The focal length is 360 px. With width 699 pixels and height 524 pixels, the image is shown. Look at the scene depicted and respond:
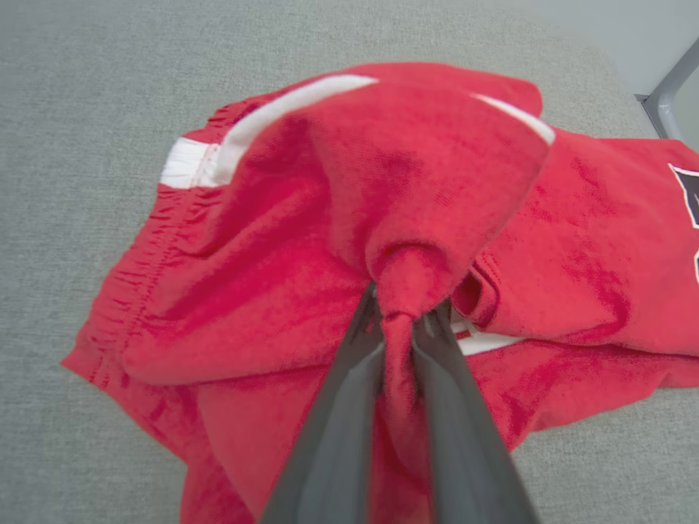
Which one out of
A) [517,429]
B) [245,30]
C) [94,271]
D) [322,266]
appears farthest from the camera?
[245,30]

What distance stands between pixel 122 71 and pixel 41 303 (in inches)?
5.71

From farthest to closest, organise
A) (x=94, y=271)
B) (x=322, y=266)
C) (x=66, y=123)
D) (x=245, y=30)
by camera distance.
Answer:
(x=245, y=30) → (x=66, y=123) → (x=94, y=271) → (x=322, y=266)

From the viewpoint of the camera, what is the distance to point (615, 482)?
0.485 feet

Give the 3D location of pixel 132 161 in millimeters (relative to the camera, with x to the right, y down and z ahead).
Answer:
(-112, -52, 197)

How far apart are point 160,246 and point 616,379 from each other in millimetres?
197

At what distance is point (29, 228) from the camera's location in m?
0.179

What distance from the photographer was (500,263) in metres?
0.145

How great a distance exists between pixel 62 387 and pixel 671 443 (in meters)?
0.275

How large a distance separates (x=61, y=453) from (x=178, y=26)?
0.840 feet

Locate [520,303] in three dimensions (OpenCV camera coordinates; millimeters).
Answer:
(66, 16, 133)

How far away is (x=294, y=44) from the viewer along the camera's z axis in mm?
250

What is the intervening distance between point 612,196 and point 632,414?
106 millimetres

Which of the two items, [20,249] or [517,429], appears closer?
[517,429]

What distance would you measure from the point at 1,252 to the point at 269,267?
147 millimetres

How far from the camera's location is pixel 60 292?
0.553 feet

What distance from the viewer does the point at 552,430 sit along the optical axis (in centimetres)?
15.5

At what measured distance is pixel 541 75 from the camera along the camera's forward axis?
0.263 meters

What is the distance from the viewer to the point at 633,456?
15.2 centimetres

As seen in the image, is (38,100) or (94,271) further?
(38,100)

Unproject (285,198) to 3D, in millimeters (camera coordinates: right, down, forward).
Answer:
(-18, -19, 109)

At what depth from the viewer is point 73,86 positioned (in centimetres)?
21.8

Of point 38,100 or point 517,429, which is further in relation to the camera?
point 38,100
